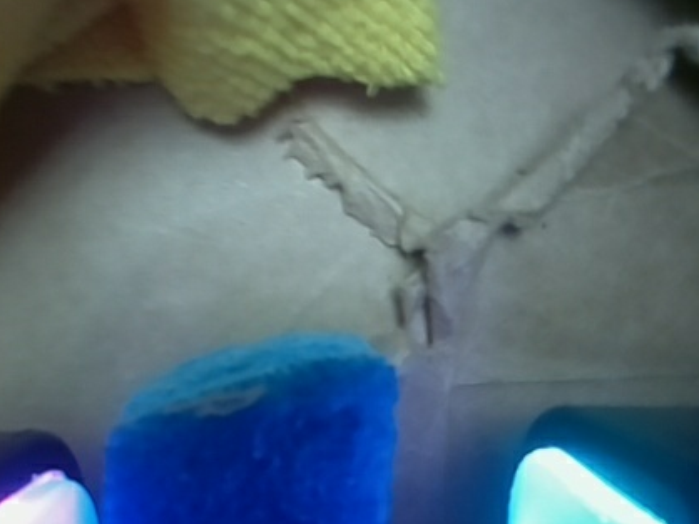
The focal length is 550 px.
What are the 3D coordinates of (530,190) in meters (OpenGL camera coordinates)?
(0.023, 0.009, -0.072)

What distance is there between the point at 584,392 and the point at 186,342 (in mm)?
57

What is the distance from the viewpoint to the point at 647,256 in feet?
0.26

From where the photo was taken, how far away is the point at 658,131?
75mm

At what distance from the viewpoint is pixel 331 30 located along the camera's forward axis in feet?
0.21

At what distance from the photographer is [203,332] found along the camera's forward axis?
7.5cm

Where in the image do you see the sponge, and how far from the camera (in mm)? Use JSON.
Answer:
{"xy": [253, 506], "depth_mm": 46}

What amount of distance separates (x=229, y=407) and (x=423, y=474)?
43 mm

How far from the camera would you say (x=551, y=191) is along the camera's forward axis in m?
0.07

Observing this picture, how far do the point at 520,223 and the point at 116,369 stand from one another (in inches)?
2.27

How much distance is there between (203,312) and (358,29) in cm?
4.2

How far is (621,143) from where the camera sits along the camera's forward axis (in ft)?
0.24

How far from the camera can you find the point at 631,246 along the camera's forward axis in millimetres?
79

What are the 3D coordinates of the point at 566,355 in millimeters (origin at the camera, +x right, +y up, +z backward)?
(30, -13, -81)

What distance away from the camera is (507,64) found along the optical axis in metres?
0.08

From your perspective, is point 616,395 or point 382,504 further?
point 616,395
